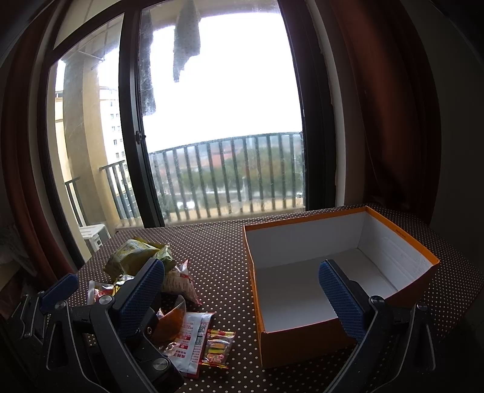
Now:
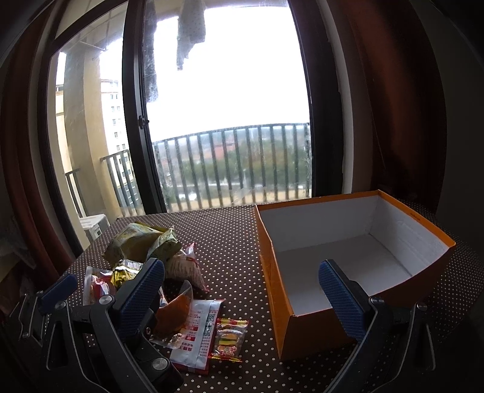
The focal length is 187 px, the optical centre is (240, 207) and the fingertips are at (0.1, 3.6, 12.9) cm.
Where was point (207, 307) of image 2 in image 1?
[198, 319]
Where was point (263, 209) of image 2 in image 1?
[250, 229]
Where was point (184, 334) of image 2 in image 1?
[178, 343]
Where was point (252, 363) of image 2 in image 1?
[238, 370]
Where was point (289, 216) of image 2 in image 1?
[277, 234]
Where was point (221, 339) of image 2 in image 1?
[210, 348]
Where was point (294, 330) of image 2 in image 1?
[268, 344]
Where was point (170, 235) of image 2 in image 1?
[166, 253]
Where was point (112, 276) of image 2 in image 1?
[113, 290]
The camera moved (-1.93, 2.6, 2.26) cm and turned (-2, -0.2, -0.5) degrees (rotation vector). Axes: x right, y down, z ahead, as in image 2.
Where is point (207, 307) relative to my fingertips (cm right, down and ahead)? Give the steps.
Match in image 1: (198, 319)
Lens distortion: too large to triangulate
Depth ≈ 25.0 cm
Right of the camera ≈ -5.0 cm
Down from the camera ≈ 15.1 cm
From the fingertips = (right, down, depth) - fingertips = (-5.0, 15.1, 25.0) - (0.1, 3.6, 12.9) = (-5.1, 11.5, 12.1) cm
Between the fingers? no
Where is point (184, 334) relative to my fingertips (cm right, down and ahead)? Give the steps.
Match in image 1: (178, 343)
Lens distortion: too large to triangulate
Depth ≈ 20.7 cm
Right of the camera ≈ -7.7 cm
Down from the camera ≈ 17.6 cm
From the fingertips = (right, down, depth) - fingertips = (-7.7, 17.6, 20.7) - (0.1, 3.6, 12.9) = (-7.8, 14.0, 7.8) cm
Between the fingers? no
